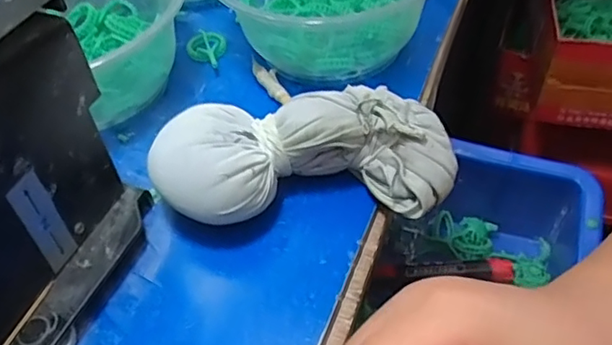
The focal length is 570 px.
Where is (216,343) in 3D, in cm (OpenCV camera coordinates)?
(-3.7, 7.0, 23.8)

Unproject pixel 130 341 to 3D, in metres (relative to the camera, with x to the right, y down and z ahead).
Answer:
(-0.073, 0.070, 0.241)

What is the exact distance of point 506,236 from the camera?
1.372ft

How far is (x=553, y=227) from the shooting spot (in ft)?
1.31

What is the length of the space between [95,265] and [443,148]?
0.17 meters

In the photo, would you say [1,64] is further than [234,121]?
No

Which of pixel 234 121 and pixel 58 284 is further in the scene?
pixel 234 121

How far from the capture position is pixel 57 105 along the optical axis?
0.21 m

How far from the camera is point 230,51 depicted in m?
0.37

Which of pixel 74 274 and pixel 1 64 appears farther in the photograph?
pixel 74 274

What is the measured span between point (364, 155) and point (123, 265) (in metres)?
0.12

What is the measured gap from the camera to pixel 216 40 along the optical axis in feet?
1.19

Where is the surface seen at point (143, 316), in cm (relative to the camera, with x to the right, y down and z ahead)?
(-7.0, 6.1, 24.8)

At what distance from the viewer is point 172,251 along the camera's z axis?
0.880ft

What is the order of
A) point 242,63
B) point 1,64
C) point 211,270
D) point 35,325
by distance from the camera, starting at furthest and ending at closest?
point 242,63 → point 211,270 → point 35,325 → point 1,64

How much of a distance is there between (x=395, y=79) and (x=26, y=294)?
0.23m

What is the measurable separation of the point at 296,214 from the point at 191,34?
17.2 centimetres

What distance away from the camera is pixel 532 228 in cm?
41.1

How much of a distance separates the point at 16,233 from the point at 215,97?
0.492ft

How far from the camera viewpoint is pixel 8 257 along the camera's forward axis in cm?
21.7

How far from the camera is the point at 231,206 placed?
24.9 cm

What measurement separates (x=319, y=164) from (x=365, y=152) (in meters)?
0.02

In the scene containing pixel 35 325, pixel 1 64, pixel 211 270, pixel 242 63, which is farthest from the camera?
pixel 242 63
